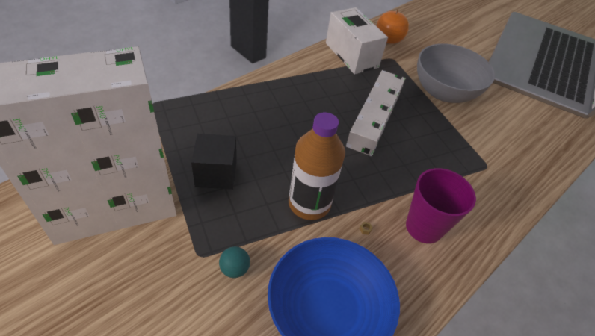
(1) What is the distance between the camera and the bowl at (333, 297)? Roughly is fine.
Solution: 55 centimeters
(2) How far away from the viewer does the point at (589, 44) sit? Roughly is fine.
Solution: 100 centimeters
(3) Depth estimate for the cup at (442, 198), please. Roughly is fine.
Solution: 62 centimeters
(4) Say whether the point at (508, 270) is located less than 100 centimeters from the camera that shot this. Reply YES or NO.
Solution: NO
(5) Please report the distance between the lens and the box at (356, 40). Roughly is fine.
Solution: 82 centimeters
